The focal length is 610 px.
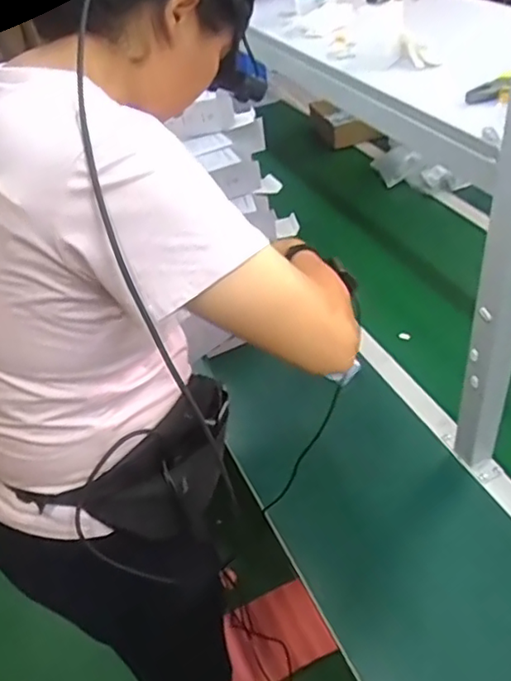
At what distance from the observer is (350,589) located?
0.98 meters

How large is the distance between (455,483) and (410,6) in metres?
0.93

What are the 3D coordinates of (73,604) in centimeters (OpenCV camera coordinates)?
(-30.8, 44.4, 104.2)

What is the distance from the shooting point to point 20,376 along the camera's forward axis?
604 mm

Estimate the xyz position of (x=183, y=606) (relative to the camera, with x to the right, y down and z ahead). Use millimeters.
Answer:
(-125, 455, 1066)

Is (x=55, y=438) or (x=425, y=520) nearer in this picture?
(x=55, y=438)

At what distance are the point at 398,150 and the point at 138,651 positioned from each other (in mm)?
1258

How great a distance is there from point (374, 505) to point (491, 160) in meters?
0.52

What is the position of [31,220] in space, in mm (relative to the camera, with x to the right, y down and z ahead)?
(-195, -104, 528)

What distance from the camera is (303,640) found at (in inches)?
54.30

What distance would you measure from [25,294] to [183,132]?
74.0 cm

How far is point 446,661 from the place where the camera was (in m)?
0.89

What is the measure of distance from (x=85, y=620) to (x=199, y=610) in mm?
193

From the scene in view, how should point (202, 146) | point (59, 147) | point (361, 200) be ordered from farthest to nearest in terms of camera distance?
point (361, 200) > point (202, 146) > point (59, 147)

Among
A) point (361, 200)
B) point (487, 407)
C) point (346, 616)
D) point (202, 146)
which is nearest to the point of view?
point (487, 407)

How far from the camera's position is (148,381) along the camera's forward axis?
697 mm

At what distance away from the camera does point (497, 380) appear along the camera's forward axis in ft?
2.57

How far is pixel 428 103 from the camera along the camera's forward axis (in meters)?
0.84

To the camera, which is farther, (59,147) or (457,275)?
(457,275)

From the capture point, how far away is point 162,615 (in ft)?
3.48

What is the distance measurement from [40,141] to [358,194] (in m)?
1.04

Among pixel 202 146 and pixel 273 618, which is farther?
pixel 273 618

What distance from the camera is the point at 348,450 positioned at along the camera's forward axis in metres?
0.96
